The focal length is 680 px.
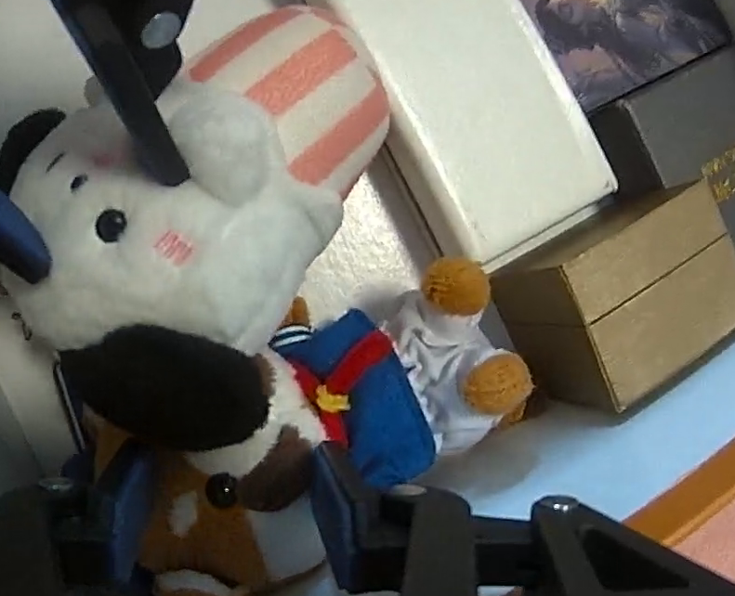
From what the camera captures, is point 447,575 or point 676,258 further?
point 676,258

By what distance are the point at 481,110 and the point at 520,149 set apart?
1.5 cm

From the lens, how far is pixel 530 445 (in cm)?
17.4

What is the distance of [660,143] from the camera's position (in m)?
0.192

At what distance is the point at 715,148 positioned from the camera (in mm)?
196

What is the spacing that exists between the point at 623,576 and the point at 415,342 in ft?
0.318

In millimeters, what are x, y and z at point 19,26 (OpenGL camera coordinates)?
(-107, 88, -187)

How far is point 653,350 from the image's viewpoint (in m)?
0.162

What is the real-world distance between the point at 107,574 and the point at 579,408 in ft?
0.443

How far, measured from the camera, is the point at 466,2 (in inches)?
7.44

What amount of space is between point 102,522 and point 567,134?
16.2cm

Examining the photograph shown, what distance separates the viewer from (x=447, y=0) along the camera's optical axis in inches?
7.41

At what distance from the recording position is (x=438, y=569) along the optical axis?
75 mm

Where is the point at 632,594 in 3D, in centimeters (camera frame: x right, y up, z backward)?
(3.1, -3.2, -6.8)

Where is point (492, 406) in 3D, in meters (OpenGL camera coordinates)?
(0.031, -0.026, -0.163)

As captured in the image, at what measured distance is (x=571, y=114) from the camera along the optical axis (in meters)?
0.193

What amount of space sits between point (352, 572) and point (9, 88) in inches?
7.00

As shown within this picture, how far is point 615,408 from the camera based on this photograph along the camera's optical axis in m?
0.161

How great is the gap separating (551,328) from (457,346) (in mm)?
27

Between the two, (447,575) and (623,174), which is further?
(623,174)
